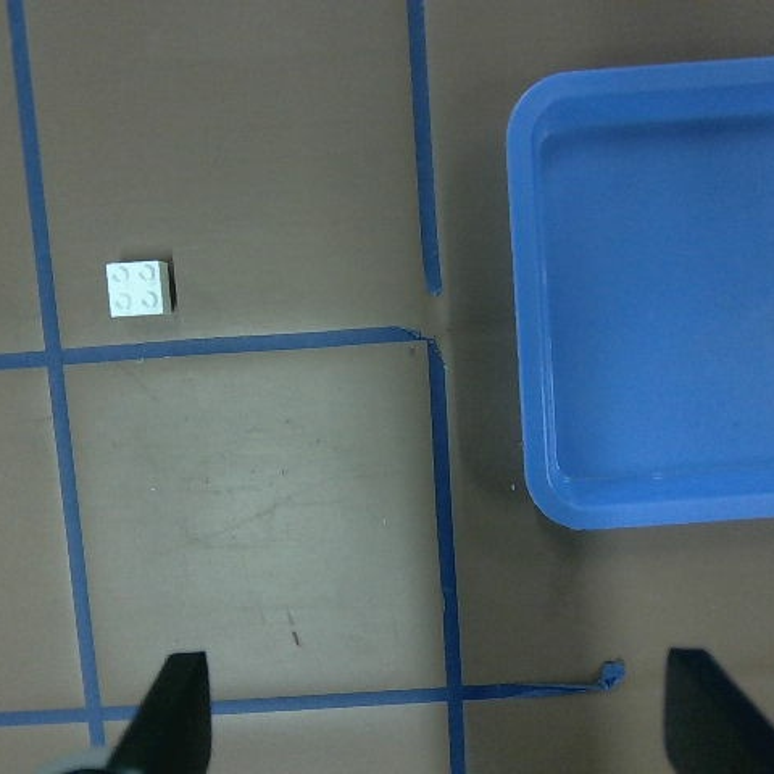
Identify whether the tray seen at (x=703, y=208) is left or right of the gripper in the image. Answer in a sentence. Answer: Horizontally, the tray seen at (x=703, y=208) is offset from the gripper to the right.
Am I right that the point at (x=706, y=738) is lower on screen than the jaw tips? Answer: Yes.
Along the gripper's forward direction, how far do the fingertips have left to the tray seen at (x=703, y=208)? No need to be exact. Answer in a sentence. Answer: Moving straight along its axis, the tool tip reaches the level of the tray seen at (x=703, y=208) after 32 cm.
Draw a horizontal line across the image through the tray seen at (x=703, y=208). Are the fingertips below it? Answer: Yes.
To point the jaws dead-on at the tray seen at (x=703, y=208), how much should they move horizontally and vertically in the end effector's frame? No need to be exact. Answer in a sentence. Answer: To line the gripper up with the tray seen at (x=703, y=208) in its own frame, it should move 18 cm right and 13 cm up.
